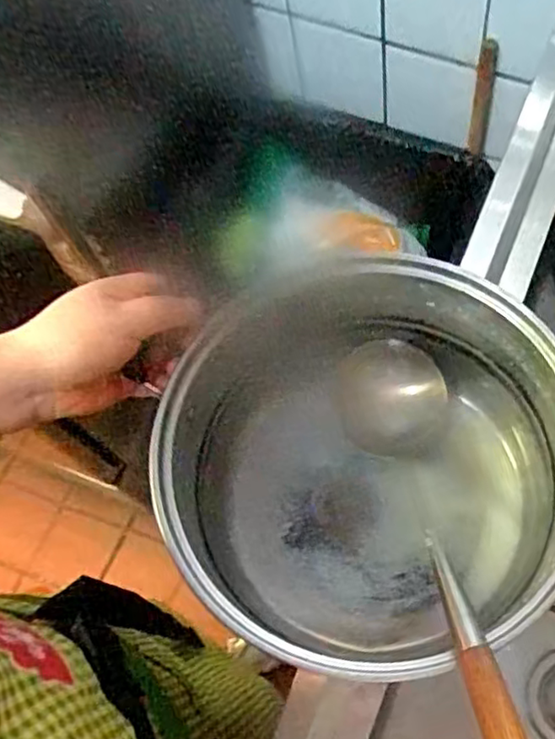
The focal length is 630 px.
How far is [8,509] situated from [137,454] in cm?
46.1

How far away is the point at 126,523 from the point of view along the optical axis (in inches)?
52.58

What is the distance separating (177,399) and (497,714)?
27.1 cm

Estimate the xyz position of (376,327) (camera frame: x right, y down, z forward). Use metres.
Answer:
(0.083, -0.030, 0.510)

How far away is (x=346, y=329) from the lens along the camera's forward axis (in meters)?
0.513

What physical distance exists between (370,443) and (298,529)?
9.2 cm

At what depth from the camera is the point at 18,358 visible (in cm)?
37.6

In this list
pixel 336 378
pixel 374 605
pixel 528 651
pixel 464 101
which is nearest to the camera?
pixel 374 605

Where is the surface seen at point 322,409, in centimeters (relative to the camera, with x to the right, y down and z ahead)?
(4.1, 3.6, 51.9)

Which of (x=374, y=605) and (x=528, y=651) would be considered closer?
(x=374, y=605)

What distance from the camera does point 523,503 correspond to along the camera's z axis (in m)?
0.479

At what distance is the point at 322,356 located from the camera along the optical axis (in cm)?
51.9

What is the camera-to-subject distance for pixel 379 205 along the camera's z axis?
3.598ft

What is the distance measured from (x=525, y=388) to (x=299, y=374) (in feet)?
0.582

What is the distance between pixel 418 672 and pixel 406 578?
15.2cm

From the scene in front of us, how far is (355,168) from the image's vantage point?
1.055m

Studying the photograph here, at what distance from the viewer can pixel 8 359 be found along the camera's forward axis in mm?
375

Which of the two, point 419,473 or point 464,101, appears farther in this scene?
point 464,101

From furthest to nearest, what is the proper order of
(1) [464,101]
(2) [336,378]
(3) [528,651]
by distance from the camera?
(1) [464,101] > (3) [528,651] > (2) [336,378]

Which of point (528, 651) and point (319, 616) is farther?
point (528, 651)

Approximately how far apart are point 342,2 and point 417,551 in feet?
3.260

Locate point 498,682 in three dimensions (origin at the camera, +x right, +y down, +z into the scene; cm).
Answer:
(11.0, 15.8, 28.3)

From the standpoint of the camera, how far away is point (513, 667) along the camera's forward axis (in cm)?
63.4
